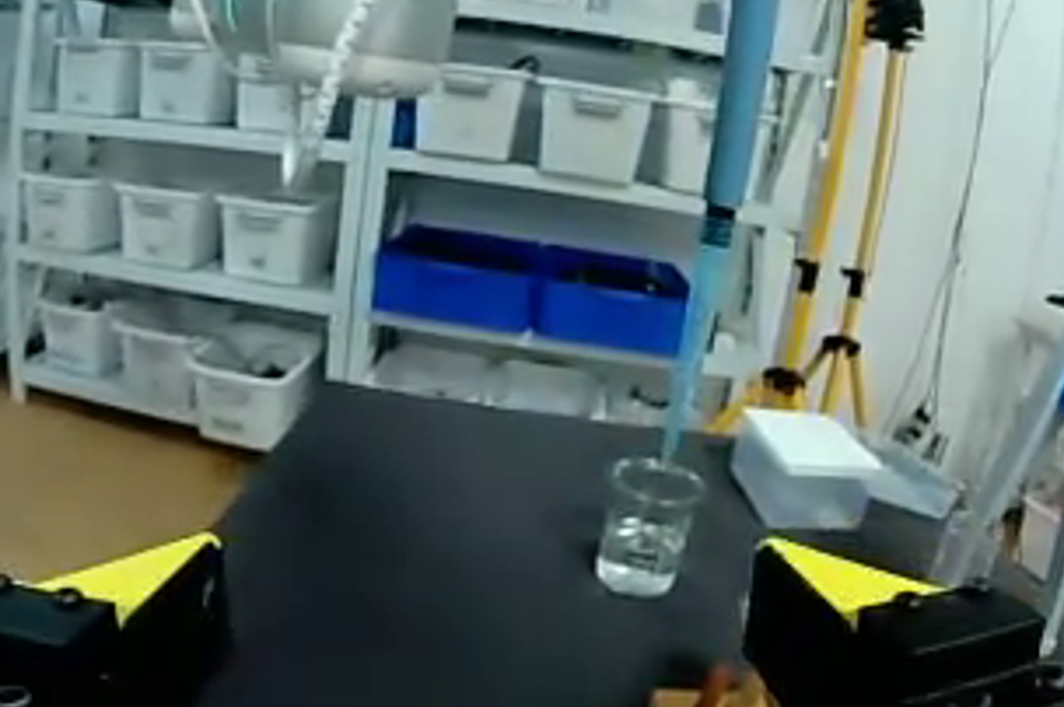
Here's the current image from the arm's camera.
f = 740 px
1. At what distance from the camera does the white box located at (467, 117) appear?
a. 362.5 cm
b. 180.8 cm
b. 180.8 cm
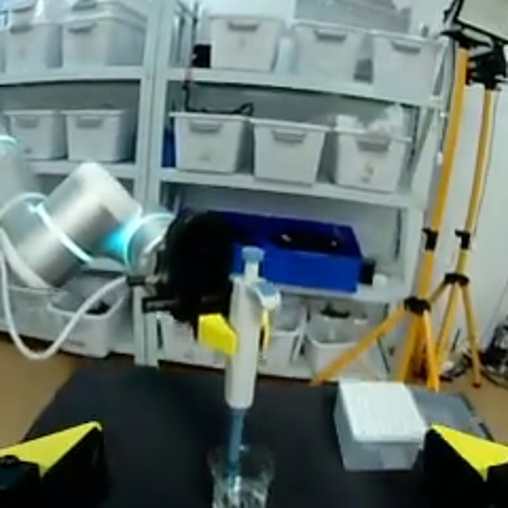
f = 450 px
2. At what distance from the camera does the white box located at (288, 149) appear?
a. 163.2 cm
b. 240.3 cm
a. 163.2 cm
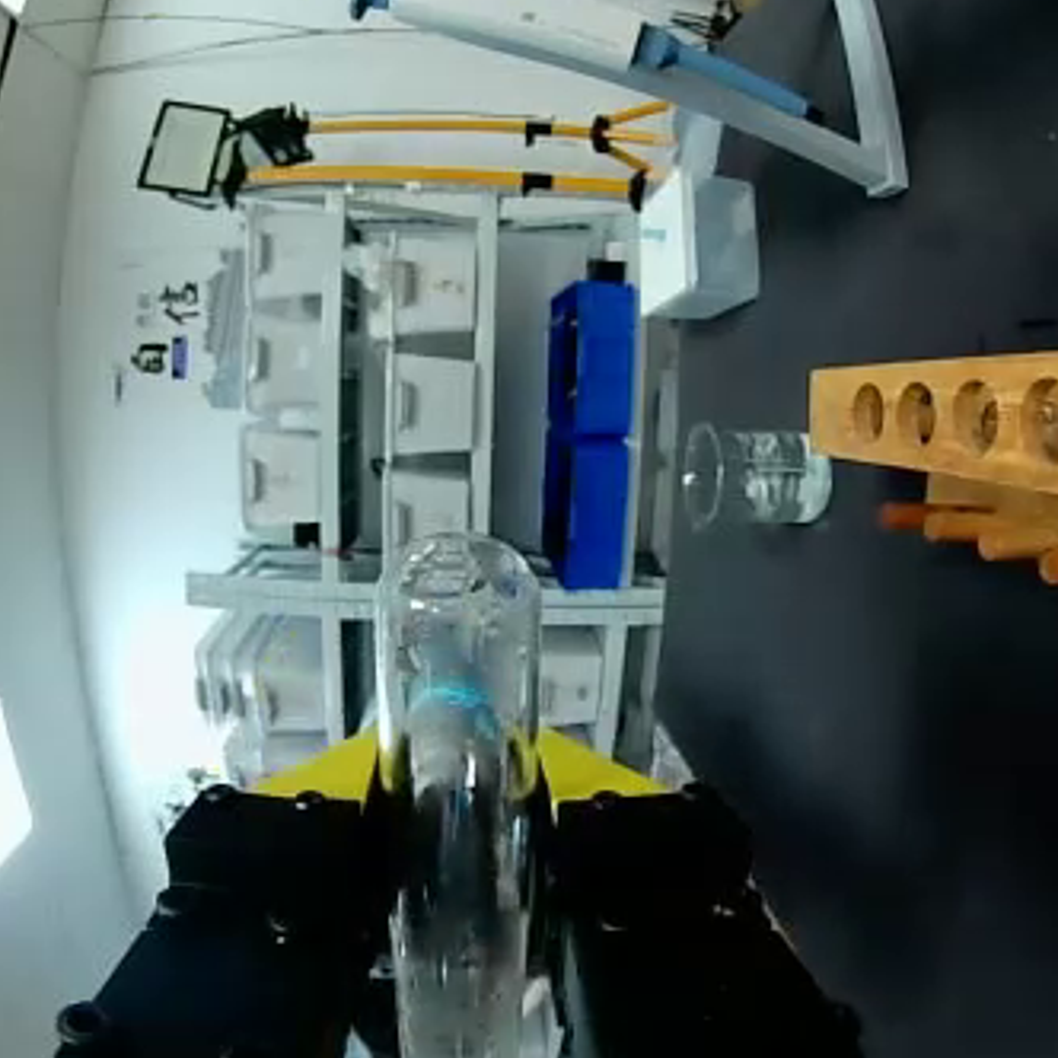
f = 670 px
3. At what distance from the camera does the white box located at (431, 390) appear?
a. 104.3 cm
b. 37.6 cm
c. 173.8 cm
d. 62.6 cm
c. 173.8 cm
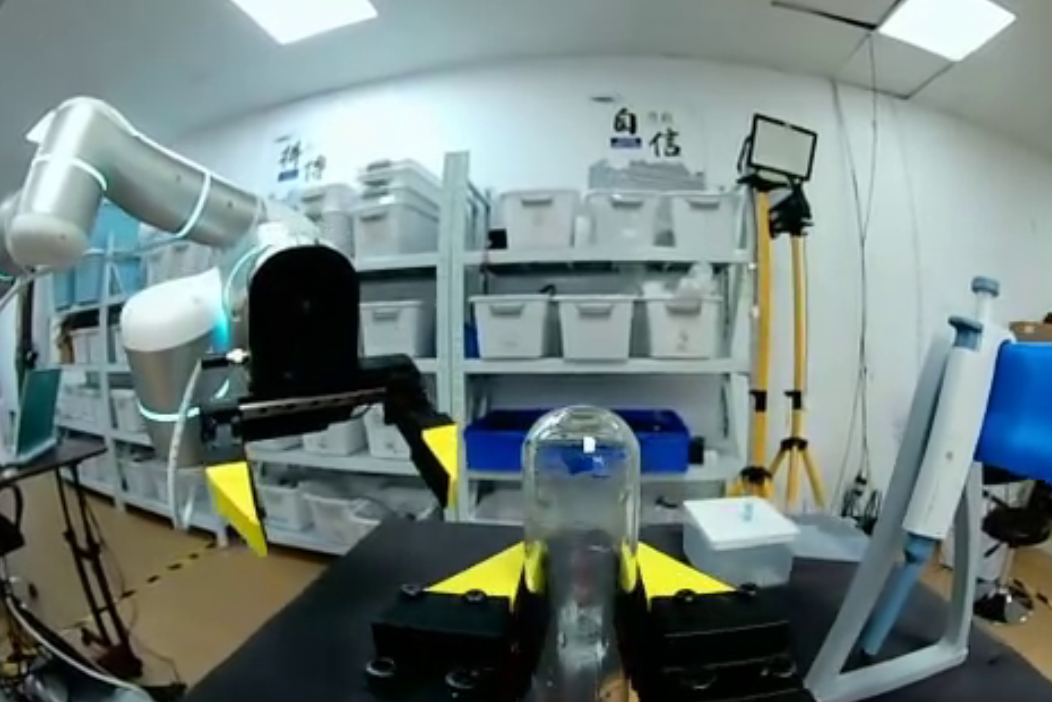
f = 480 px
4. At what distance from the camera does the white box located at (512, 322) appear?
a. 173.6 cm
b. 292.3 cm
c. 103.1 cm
a. 173.6 cm
